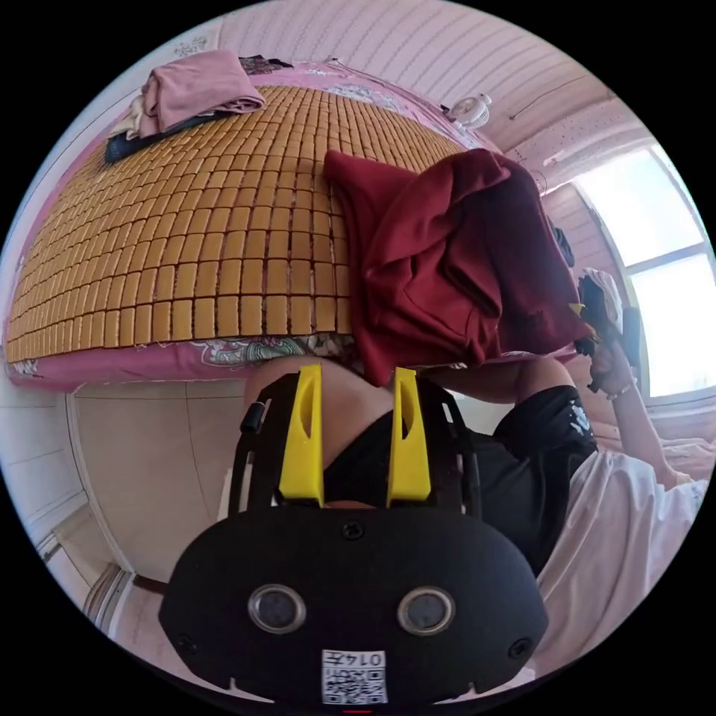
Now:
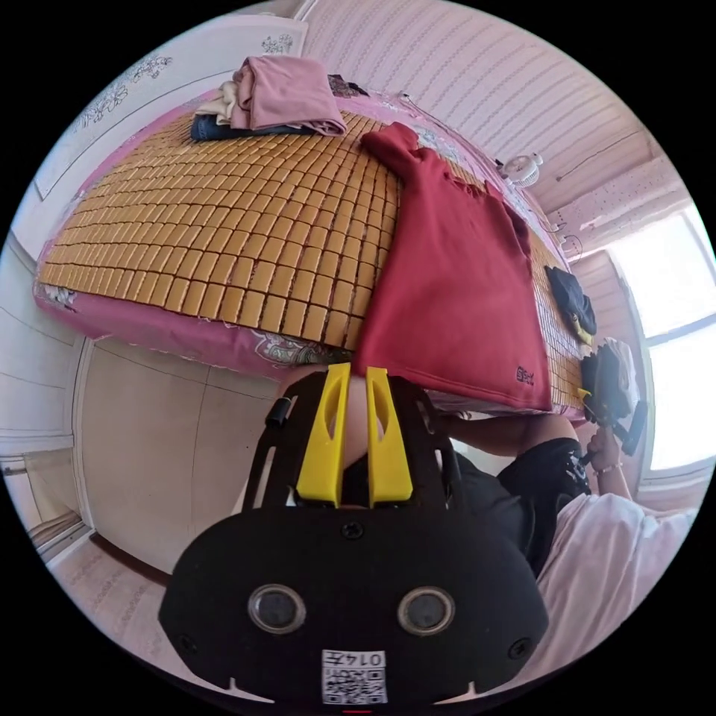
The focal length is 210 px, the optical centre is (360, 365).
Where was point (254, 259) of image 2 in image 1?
[175, 265]
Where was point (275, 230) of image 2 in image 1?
[193, 225]
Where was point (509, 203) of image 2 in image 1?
[462, 145]
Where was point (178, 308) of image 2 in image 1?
[116, 342]
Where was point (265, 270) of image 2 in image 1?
[189, 272]
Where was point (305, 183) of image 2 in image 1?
[221, 166]
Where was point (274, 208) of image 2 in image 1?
[189, 203]
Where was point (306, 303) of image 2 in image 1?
[240, 296]
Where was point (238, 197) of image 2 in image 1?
[152, 204]
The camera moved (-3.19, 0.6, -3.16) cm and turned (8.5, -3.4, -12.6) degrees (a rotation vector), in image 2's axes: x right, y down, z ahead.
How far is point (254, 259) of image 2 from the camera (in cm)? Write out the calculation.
Match in image 1: (175, 265)
Lens distortion: too large to triangulate
Depth by eye ≈ 20.8 cm
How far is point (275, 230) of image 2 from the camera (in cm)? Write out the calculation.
Match in image 1: (193, 225)
Lens distortion: too large to triangulate
Depth by eye ≈ 22.1 cm
